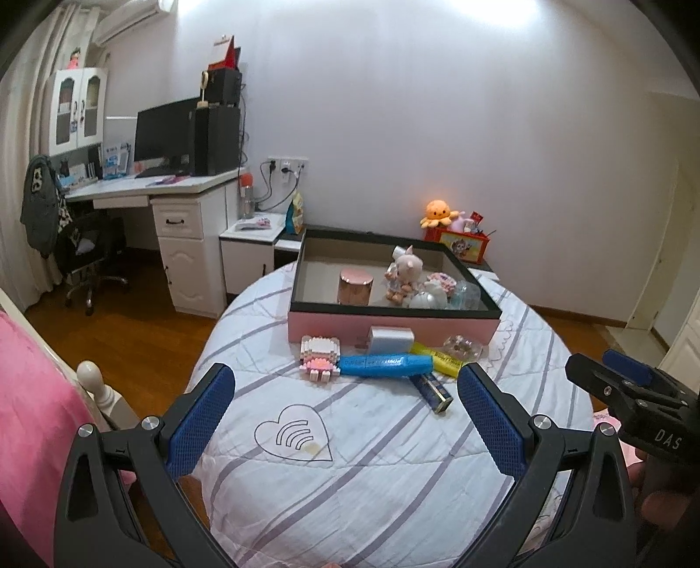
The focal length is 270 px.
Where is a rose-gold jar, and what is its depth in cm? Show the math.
Pixel: (354, 286)
Edge pixels: (338, 285), (371, 288)
Span in pixels = sqrt((371 - 338)^2 + (288 - 285)^2) = 33 px
Real span: about 4.4 cm
Distance = focal length * real span / span in pixels = 270 * 4.4 / 33 = 36.0 cm
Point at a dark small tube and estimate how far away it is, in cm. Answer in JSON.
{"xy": [431, 387], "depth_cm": 25.7}
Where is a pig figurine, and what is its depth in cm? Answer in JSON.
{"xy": [404, 273], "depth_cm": 36.5}
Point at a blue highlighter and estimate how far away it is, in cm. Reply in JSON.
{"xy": [387, 365], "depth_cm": 27.2}
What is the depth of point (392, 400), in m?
0.255
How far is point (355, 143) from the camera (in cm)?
131.6
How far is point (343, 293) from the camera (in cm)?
35.6
